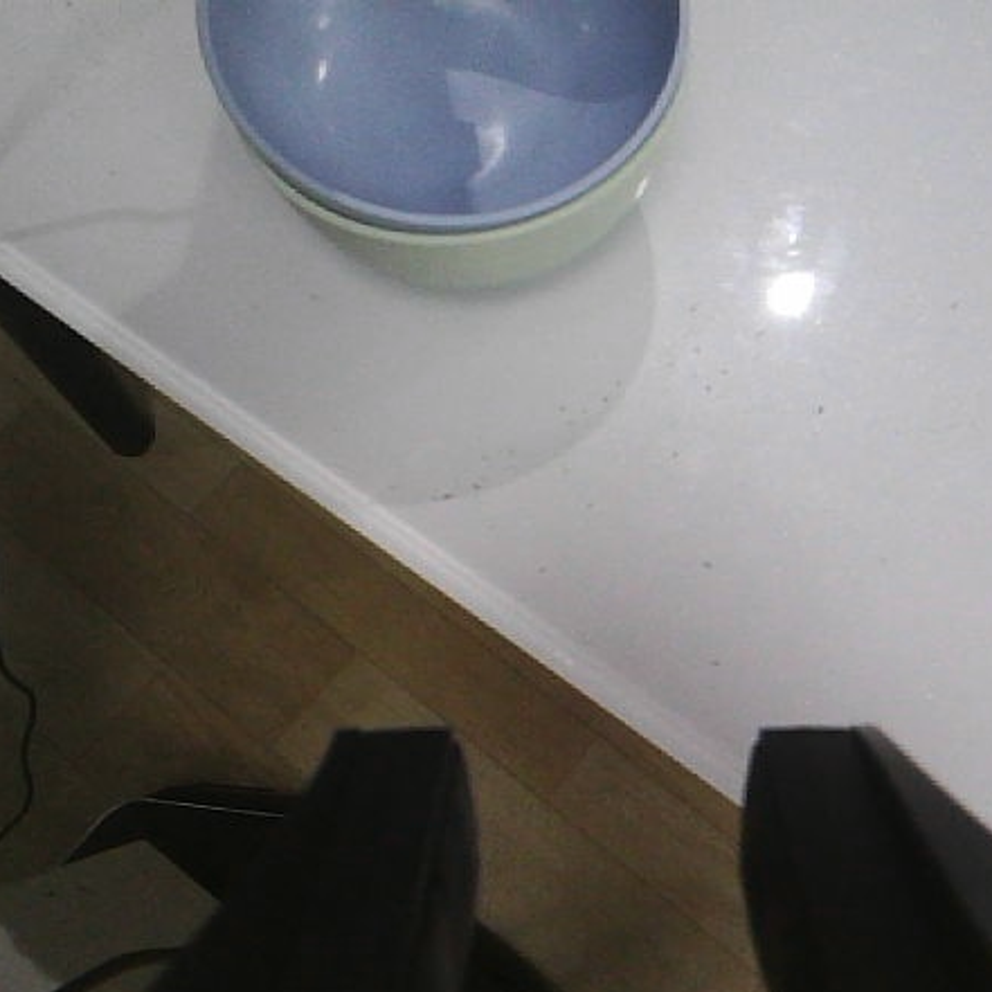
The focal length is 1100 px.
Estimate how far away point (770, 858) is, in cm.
10.0
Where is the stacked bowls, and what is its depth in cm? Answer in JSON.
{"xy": [444, 104], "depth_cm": 36.5}
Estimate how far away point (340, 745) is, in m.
0.102
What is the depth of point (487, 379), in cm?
34.9
